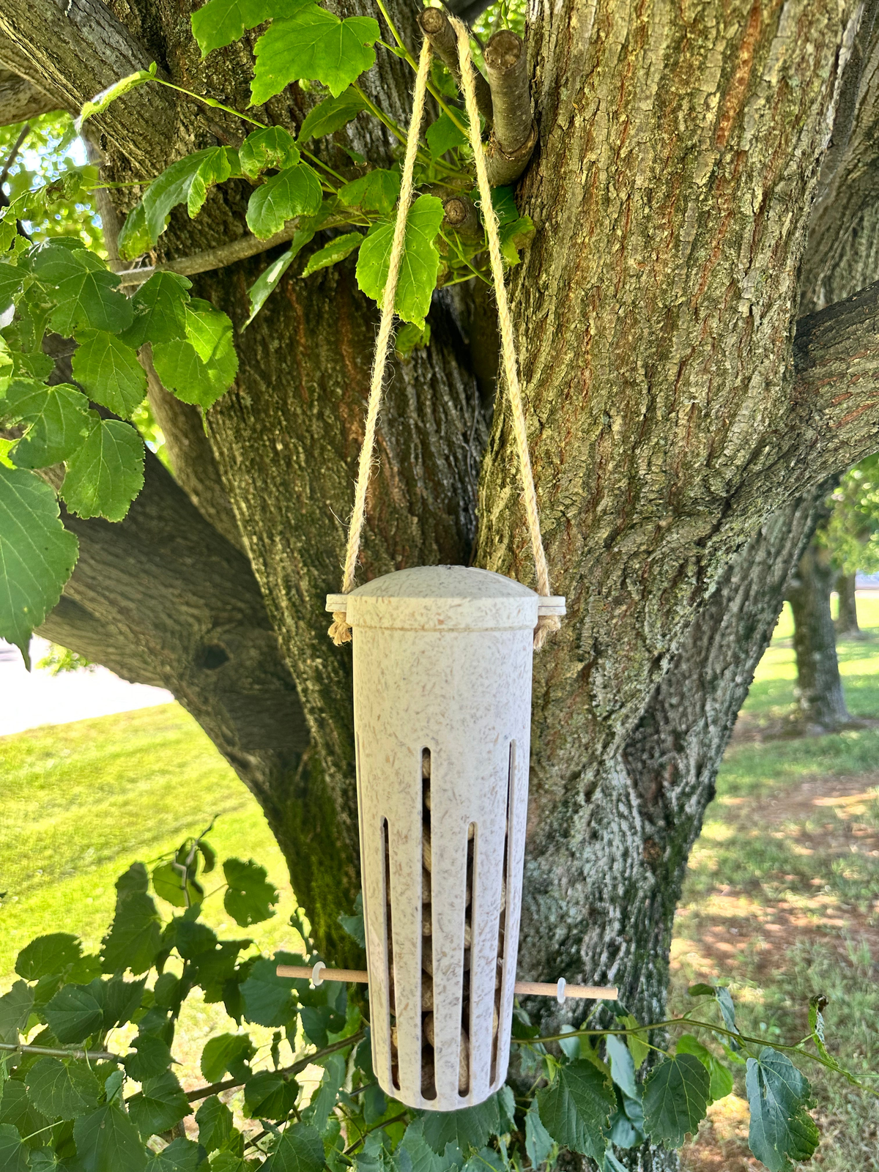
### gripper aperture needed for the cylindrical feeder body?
Approx. 7.0 cm

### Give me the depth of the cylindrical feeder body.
Approx. 42.1 cm

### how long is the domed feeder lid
Approx. 9.6 cm

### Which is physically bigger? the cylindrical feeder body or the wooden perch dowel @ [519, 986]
The cylindrical feeder body

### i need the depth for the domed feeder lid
Approx. 39.9 cm

